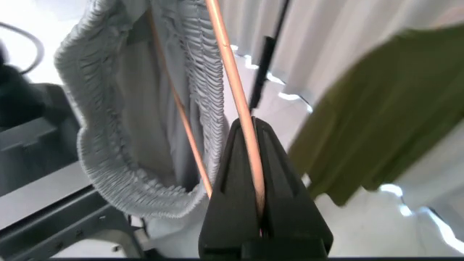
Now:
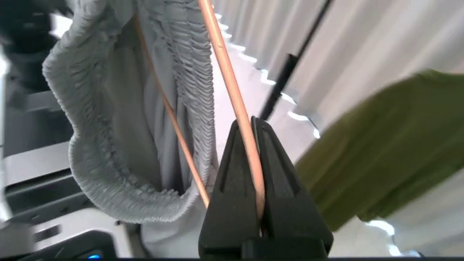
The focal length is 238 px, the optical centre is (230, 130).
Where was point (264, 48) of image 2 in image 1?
[242, 34]
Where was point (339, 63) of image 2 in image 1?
[320, 35]
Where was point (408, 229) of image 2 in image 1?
[415, 189]
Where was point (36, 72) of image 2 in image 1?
[0, 109]
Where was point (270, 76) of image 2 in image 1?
[253, 61]
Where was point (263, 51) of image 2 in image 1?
[242, 37]
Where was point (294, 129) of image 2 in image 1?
[287, 109]
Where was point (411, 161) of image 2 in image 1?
[405, 124]
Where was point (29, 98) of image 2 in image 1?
[1, 136]
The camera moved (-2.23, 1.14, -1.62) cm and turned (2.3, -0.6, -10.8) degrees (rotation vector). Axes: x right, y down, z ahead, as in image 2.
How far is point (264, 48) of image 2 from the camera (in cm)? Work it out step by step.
Same point in image 1: (242, 34)
Lens distortion: small
With the camera's turn undone = (242, 34) rotated by (-2.3, 0.6, 10.8) degrees = (261, 49)
Shift in x = 261 - 264 = -3 px, too small to triangulate
Estimated depth ≈ 184.8 cm
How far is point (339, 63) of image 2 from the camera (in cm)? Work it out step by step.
Same point in image 1: (320, 35)
Lens distortion: small
With the camera's turn undone = (320, 35) rotated by (-2.3, 0.6, 10.8) degrees = (337, 64)
Shift in x = 337 - 339 = -2 px, too small to triangulate
Estimated depth ≈ 138.9 cm
